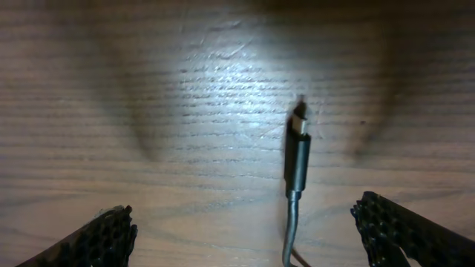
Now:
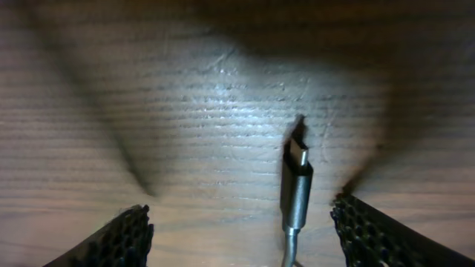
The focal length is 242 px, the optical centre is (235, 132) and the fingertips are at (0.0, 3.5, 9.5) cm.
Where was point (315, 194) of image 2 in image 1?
[313, 171]
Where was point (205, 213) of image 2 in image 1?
[210, 193]
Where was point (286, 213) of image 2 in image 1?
[290, 177]
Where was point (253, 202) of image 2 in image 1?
[258, 181]
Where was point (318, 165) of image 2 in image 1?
[315, 141]
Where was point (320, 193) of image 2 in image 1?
[318, 171]
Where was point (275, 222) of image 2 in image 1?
[279, 203]
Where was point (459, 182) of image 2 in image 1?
[431, 158]
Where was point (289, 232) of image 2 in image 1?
[291, 198]
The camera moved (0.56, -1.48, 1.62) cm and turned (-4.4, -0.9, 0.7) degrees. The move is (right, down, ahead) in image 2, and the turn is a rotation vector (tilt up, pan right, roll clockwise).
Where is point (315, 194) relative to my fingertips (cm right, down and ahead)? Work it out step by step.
Same point in image 1: (313, 171)
Lens distortion: small
With the camera's turn undone = (313, 171) rotated by (4.4, 0.9, -0.7) degrees = (317, 151)
Shift in y = 151 - 194 = -43 px
Pixels from centre = 151 - 132 = 19 px
Depth = (focal length * move down - pixels from centre * move ahead) / shift = (242 * (-1.48) - 19 * 1.62) / (-43) = (-358.16 - 30.78) / (-43) = -388.94 / (-43) = 9.0 cm
Right of the camera = (x - centre x) * depth / focal length = (315 - 235) * 9.0 / 242 = 3.0 cm
Down from the camera = (y - centre y) * depth / focal length = (194 - 132) * 9.0 / 242 = 2.3 cm
Offset = (right, down, depth) - fingertips = (3.0, 2.3, 9.0) - (0.0, 3.5, 9.5) = (3.0, -1.2, -0.5) cm
Would closing now pinch that exact spot? maybe
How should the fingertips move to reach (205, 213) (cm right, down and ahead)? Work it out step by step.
Same point in image 1: (210, 193)
Lens distortion: small
With the camera's turn undone = (210, 193) rotated by (4.4, 0.9, -0.7) degrees = (215, 174)
Shift in y = 174 - 213 = -39 px
Pixels from centre = 174 - 132 = 42 px
Depth = (focal length * move down - pixels from centre * move ahead) / shift = (242 * (-1.48) - 42 * 1.62) / (-39) = (-358.16 - 68.04) / (-39) = -426.2 / (-39) = 10.9 cm
Right of the camera = (x - centre x) * depth / focal length = (205 - 235) * 10.9 / 242 = -1.4 cm
Down from the camera = (y - centre y) * depth / focal length = (213 - 132) * 10.9 / 242 = 3.6 cm
Offset = (right, down, depth) - fingertips = (-1.4, 3.6, 10.9) - (0.0, 3.5, 9.5) = (-1.4, 0.1, 1.4) cm
Would closing now pinch that exact spot? maybe
